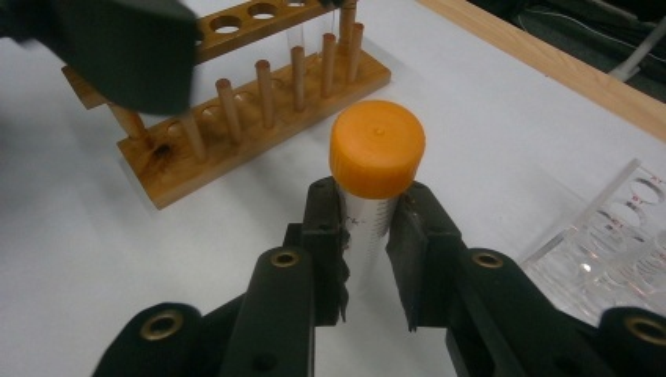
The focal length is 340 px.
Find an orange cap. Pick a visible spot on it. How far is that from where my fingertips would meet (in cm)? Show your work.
Where the fingertips would meet: at (359, 208), depth ~ 11.2 cm
Orange cap: at (377, 137), depth ~ 6.0 cm
Forward = object depth - fingertip depth = 6.0 - 11.2 = -5.2 cm
Right of the fingertips ~ -0.1 cm
Down from the fingertips ~ -1.5 cm
Straight-line distance = sqrt(forward**2 + right**2 + down**2) = sqrt((-5.2)**2 + (-0.1)**2 + (-1.5)**2) = 5.4 cm
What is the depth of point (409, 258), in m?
0.082
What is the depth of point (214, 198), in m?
0.257
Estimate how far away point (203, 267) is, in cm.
22.6
